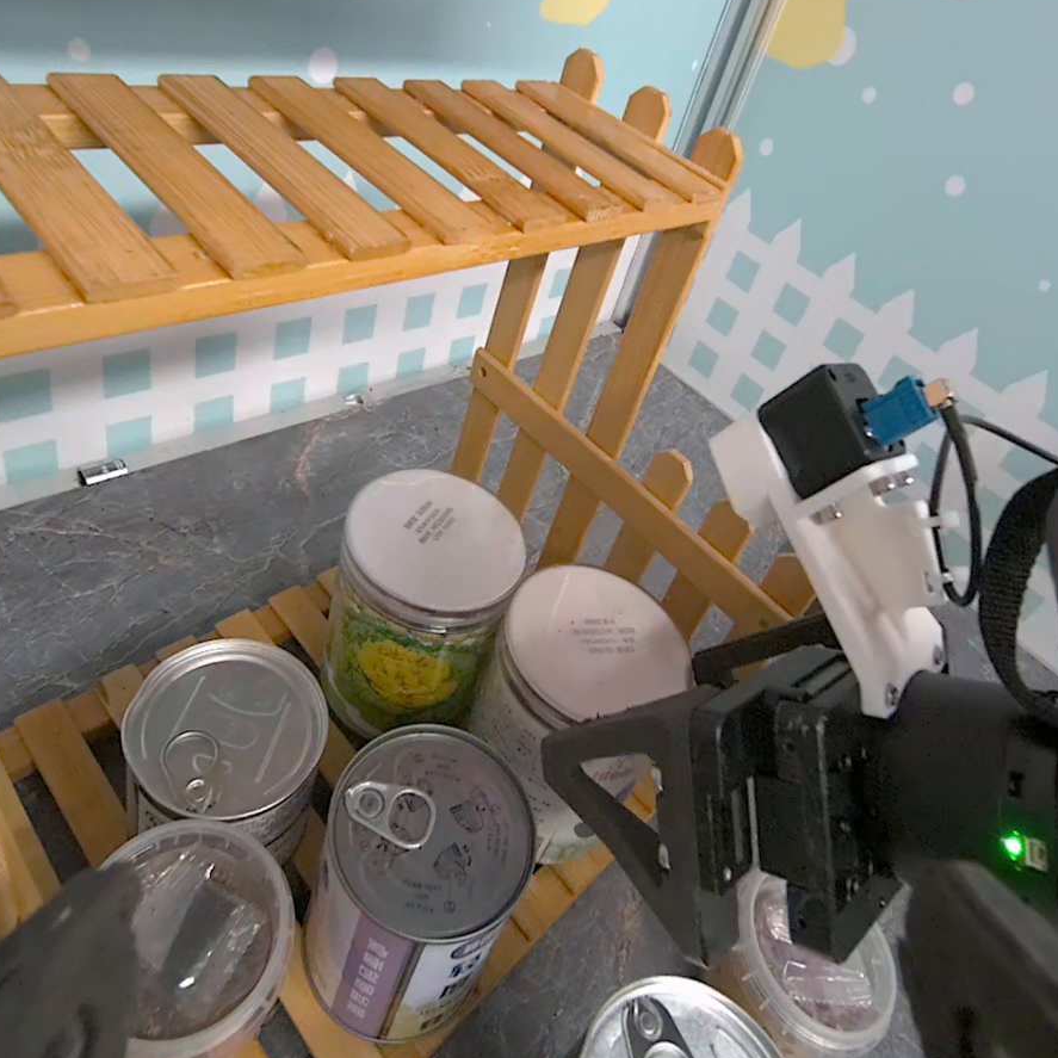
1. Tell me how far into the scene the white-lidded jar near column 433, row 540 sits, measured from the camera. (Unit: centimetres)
Around 36.3 cm
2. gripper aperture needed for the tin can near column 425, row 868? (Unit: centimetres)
Around 6.7 cm
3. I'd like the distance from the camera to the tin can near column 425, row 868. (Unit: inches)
Around 10.7 in
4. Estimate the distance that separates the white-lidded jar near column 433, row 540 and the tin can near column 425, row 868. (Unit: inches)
Around 5.2 in
